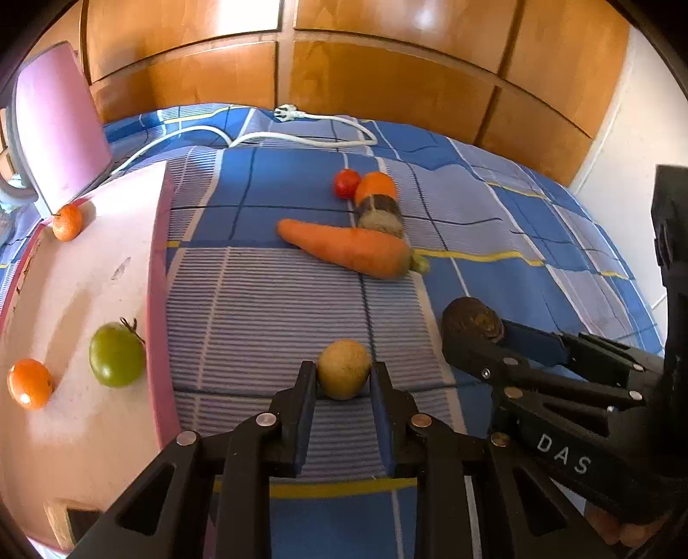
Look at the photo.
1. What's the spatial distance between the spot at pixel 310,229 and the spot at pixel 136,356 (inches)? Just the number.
5.1
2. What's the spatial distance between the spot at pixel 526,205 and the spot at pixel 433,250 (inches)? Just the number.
9.1
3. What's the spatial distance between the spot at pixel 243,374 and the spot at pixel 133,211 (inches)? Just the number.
7.7
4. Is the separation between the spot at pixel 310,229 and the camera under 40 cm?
Yep
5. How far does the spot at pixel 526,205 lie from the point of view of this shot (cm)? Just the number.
29.2
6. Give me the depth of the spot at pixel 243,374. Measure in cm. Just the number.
12.2
